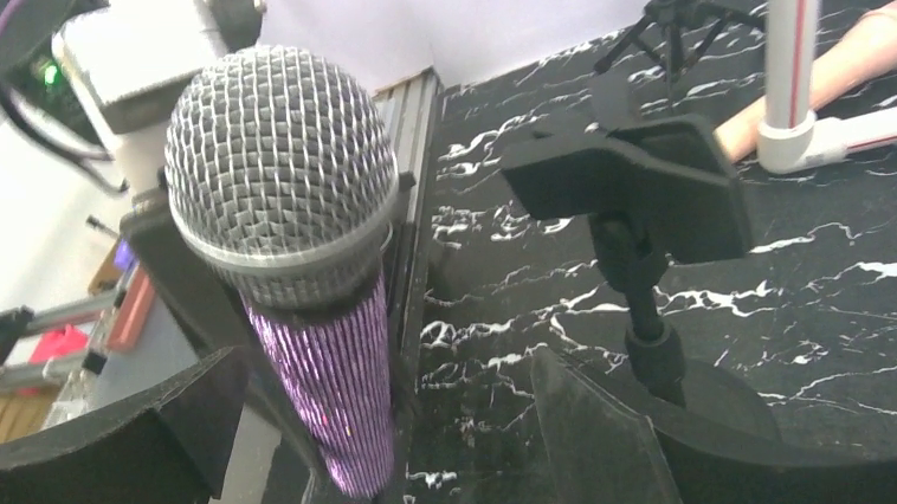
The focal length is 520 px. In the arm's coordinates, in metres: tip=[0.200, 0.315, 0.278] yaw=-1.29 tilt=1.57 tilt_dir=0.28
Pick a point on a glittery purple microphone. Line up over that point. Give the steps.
Glittery purple microphone: at (278, 147)
Where the gripper would land: (389, 354)
Gap right in the picture ≈ 0.014 m (as if seen from straight overhead; perspective puts the point's pixel left of the landing spot)
Gap up in the picture ≈ 0.000 m
Picture right, in the arm's axes = (cos(yaw), sin(yaw)) = (cos(-1.29), sin(-1.29)) = (0.277, -0.961)
Picture up, in the arm's axes = (-sin(yaw), cos(yaw)) = (0.961, 0.277)
Move = gap right · picture right + gap up · picture up = 0.014 · (0.277, -0.961) + 0.000 · (0.961, 0.277) = (0.004, -0.013) m
Goal = tip + move = (0.200, 0.315) + (0.004, -0.013) = (0.204, 0.302) m
Distance to move = √(0.004² + (-0.013)²) = 0.014 m
Lined up to begin with (within 0.02 m)? 0.014 < 0.02, so yes
